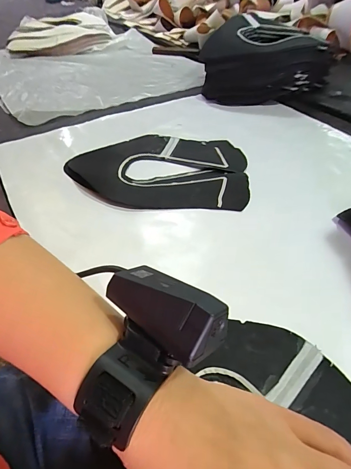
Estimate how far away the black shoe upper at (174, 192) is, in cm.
41.7
